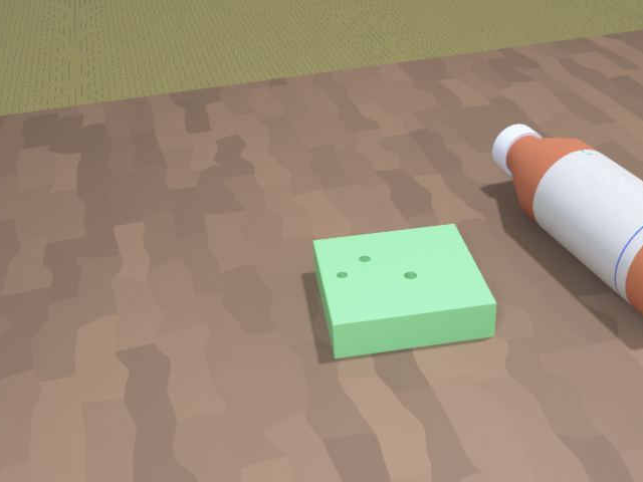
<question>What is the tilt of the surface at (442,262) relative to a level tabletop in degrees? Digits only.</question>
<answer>0</answer>
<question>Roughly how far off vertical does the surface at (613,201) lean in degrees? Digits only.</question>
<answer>61</answer>
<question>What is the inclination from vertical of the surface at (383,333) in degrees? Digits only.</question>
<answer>0</answer>
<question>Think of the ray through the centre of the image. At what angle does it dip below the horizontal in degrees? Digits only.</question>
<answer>32</answer>
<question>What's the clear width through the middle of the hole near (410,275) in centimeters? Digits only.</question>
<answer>0.7</answer>
